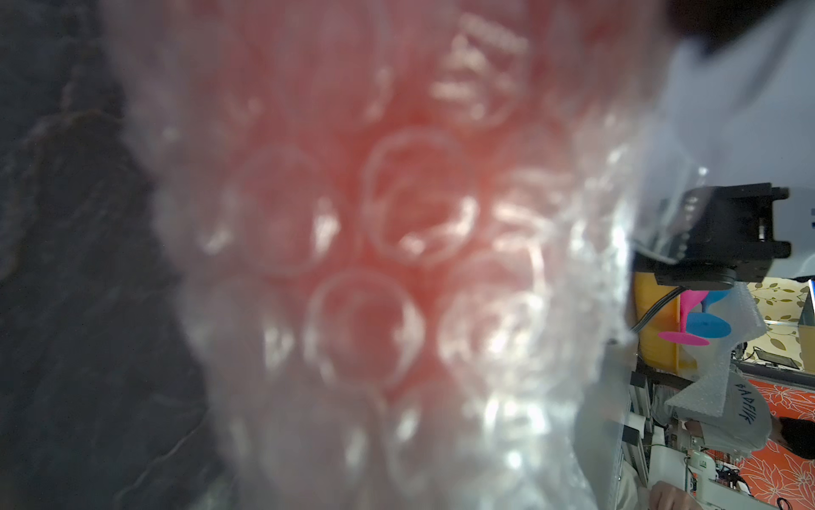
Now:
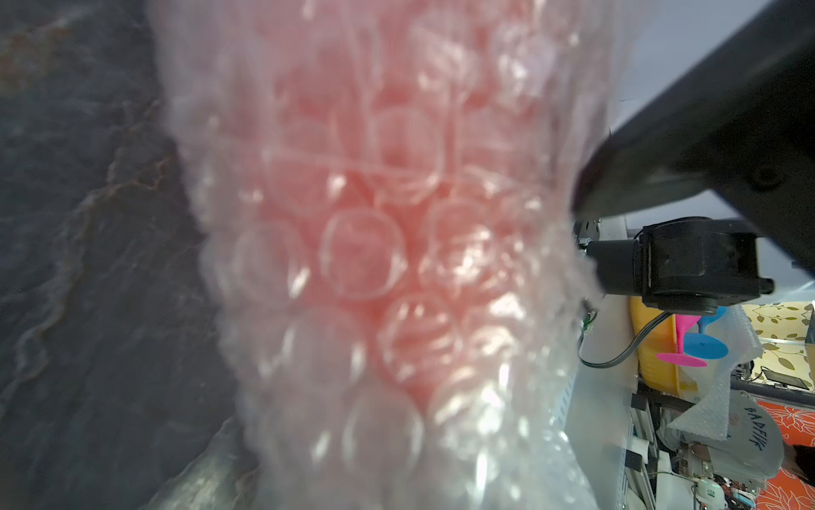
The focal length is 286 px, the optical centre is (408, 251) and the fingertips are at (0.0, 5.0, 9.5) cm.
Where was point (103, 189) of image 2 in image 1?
[57, 117]
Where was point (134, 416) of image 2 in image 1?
[112, 388]
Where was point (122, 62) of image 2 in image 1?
out of view
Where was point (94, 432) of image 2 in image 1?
[64, 406]
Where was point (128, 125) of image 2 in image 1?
[85, 37]
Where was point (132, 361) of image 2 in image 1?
[106, 325]
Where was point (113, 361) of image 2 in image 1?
[84, 324]
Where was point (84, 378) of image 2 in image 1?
[48, 344]
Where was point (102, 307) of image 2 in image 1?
[66, 262]
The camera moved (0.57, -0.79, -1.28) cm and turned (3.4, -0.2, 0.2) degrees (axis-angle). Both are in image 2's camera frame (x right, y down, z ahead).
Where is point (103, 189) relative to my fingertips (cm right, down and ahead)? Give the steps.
Match in image 1: (57, 117)
Lens distortion: small
With the camera's turn undone = (57, 117) rotated by (-3.4, 0.2, -0.2) degrees = (68, 139)
Disparity in y = 139 - 189 = -50 px
Pixels from centre = 139 - 251 = -112 px
Depth = (focal length * move down - pixels from centre * move ahead) / disparity = (286 * (-0.79) - (-112) * (-1.28)) / (-50) = (-225.94 - 143.36) / (-50) = -369.3 / (-50) = 7.4 cm
Right of the camera = (x - centre x) * depth / focal length = (103 - 408) * 7.4 / 286 = -7.9 cm
Down from the camera = (y - centre y) * depth / focal length = (189 - 251) * 7.4 / 286 = -1.6 cm
From the fingertips = (right, down, depth) - fingertips = (-7.9, -1.6, 7.4) - (0.0, 5.0, 9.5) = (-7.9, -6.6, -2.1) cm
Between the fingers? no
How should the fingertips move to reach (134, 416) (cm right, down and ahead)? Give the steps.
Match in image 1: (112, 388)
Lens distortion: small
With the camera's turn undone = (112, 388) rotated by (-3.4, 0.2, -0.2) degrees = (105, 410)
Disparity in x = 105 - 134 = -29 px
Pixels from centre = 105 - 408 = -303 px
Depth = (focal length * move right - pixels from centre * move ahead) / disparity = (286 * 0.57 - (-303) * (-1.28)) / (-29) = (163.02 - 387.84) / (-29) = -224.82 / (-29) = 7.8 cm
Right of the camera ≈ -7.5 cm
Down from the camera ≈ 4.2 cm
From the fingertips = (right, down, depth) - fingertips = (-7.5, 4.2, 7.8) - (0.0, 5.0, 9.5) = (-7.5, -0.8, -1.7) cm
Between the fingers? no
